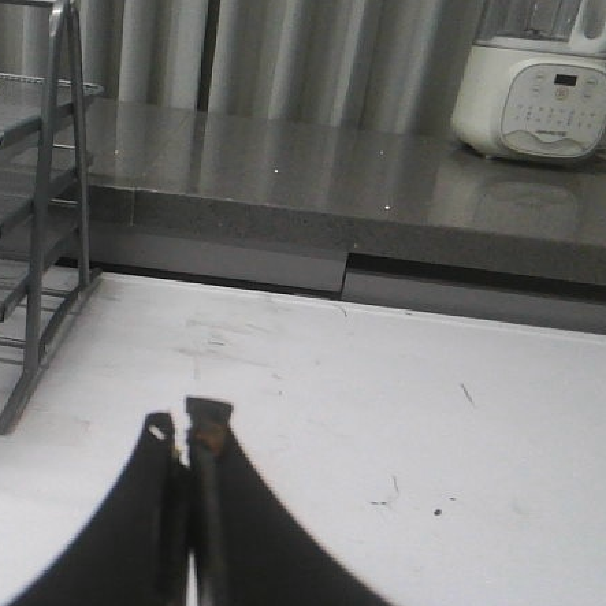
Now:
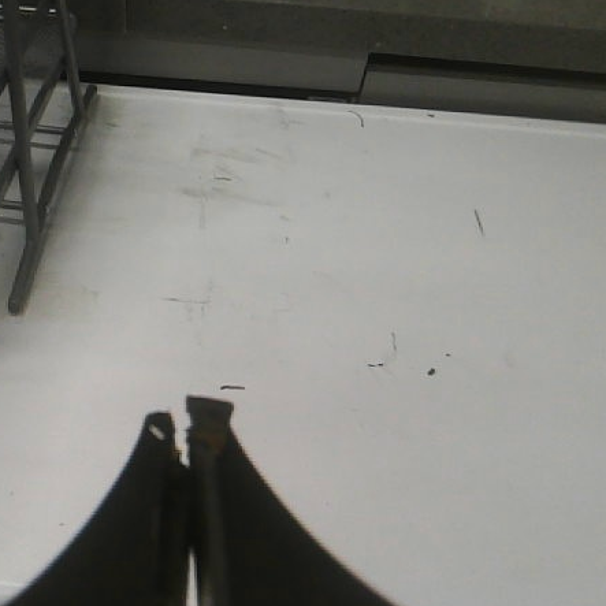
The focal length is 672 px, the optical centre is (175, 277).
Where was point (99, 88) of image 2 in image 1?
[102, 273]
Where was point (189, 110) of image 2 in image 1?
[185, 294]
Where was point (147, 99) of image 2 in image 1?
[146, 284]
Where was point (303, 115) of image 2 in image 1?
[290, 305]
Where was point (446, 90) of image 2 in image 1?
[420, 293]
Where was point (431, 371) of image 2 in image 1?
[437, 511]
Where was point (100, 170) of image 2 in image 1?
[99, 330]
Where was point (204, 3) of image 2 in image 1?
[203, 202]
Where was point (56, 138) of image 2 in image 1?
[59, 301]
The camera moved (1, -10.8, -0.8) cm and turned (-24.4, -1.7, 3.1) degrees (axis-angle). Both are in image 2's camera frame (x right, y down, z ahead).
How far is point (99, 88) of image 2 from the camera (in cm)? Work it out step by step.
Same point in image 1: (102, 273)
Lens distortion: small
Without the rotation = (102, 273) rotated by (24.4, 1.7, -3.1) degrees = (108, -28)
Parallax in y = -28 - 88 = -116 px
Pixels from centre = -28 - 277 = -305 px
Depth = (focal length × move down - pixels from centre × move ahead) / parallax = (672 × (-10.8) - (-305) × (-0.8)) / (-116) = (-7257.6 - 244) / (-116) = -7501.6 / (-116) = 64.7 cm
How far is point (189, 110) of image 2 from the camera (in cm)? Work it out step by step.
Same point in image 1: (185, 294)
Lens distortion: small
Without the rotation = (185, 294) rotated by (24.4, 1.7, -3.1) degrees = (200, -9)
Parallax in y = -9 - 110 = -119 px
Pixels from centre = -9 - 277 = -286 px
Depth = (focal length × move down - pixels from centre × move ahead) / parallax = (672 × (-10.8) - (-286) × (-0.8)) / (-119) = (-7257.6 - 228.8) / (-119) = -7486.4 / (-119) = 62.9 cm
